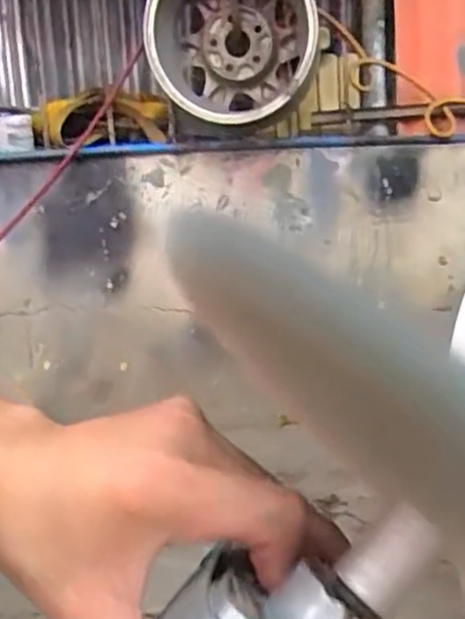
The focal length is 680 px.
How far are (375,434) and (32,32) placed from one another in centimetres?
169.5

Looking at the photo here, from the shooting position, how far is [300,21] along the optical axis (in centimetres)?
143.2

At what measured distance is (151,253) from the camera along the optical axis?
60.12 inches

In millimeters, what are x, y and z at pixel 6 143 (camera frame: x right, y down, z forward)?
(-469, -343, 1507)

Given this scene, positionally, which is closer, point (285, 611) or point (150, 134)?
point (285, 611)

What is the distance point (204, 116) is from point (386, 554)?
1383 mm

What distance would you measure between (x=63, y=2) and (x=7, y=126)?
1.096 feet

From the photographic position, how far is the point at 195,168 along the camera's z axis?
4.933 ft

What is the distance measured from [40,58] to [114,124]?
26.5cm

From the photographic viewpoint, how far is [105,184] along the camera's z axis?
1539 millimetres

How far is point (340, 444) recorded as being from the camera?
167 millimetres

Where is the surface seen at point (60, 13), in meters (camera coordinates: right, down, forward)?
(-0.380, -0.657, 1.628)

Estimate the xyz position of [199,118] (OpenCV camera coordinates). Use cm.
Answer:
(-6.5, -40.2, 150.3)

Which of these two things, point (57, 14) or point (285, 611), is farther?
point (57, 14)

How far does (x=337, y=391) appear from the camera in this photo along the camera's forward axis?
0.15m

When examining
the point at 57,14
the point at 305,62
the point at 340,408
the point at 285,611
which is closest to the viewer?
the point at 340,408

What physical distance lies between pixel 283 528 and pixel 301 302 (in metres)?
0.09

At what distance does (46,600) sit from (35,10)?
163.5cm

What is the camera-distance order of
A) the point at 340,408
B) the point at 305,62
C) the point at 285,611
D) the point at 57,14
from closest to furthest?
the point at 340,408
the point at 285,611
the point at 305,62
the point at 57,14

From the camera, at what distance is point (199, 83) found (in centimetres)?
153.4

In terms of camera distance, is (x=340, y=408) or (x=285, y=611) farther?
(x=285, y=611)

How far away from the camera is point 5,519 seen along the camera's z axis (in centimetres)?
23.5
